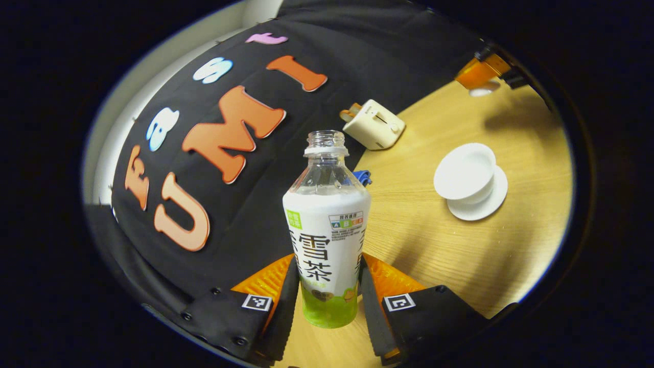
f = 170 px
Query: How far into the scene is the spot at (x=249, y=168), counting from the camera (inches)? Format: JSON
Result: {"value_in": 23.0}
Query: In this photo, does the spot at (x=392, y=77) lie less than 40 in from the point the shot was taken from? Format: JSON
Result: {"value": true}
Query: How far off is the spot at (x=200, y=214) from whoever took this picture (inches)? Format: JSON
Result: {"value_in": 20.1}
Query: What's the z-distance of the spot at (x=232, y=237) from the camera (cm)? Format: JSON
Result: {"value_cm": 54.9}
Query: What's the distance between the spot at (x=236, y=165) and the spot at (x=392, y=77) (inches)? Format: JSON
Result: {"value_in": 32.0}
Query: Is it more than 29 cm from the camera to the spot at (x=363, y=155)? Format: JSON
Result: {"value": true}
